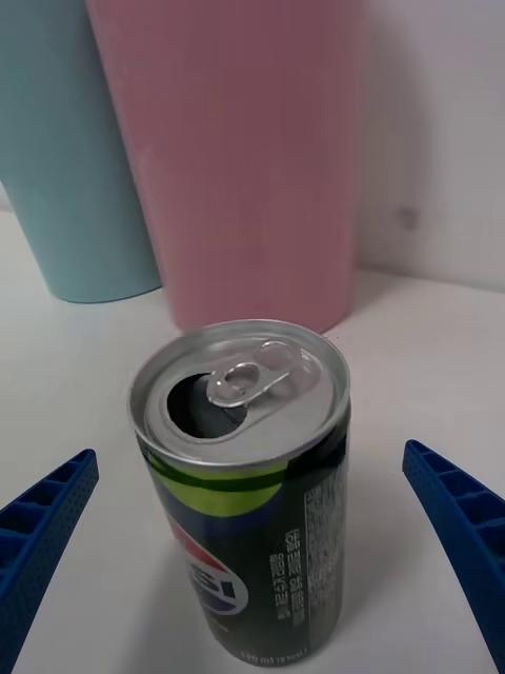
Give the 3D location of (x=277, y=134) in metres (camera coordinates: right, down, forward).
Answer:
(0.015, -0.106, 0.212)

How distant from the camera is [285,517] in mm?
89

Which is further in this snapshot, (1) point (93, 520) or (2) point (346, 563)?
(1) point (93, 520)

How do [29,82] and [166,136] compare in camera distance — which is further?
[29,82]

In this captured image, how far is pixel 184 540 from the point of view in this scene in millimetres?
102

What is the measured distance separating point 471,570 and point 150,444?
0.079 m

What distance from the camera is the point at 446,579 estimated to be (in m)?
0.151

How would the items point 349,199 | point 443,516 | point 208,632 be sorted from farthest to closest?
point 349,199, point 208,632, point 443,516

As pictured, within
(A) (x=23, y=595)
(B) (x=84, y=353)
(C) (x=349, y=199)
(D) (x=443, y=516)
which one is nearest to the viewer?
(A) (x=23, y=595)

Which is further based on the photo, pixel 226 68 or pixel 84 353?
pixel 84 353

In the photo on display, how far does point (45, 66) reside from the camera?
10.61 inches

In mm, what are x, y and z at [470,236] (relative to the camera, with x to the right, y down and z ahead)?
(168, -78, 310)

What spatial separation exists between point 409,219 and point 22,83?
295mm

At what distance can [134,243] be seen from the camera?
1.155 ft

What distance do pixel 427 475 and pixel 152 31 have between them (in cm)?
21.9

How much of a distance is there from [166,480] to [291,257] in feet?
0.619

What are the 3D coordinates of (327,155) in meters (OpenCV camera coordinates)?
(0.044, -0.103, 0.230)

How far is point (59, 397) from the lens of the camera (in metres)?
0.267

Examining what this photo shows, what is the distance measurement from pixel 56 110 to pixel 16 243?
12.56 inches

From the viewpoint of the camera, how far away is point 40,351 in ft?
1.034

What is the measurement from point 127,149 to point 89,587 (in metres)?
0.233

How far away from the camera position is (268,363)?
105mm

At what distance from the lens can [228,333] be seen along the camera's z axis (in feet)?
0.386
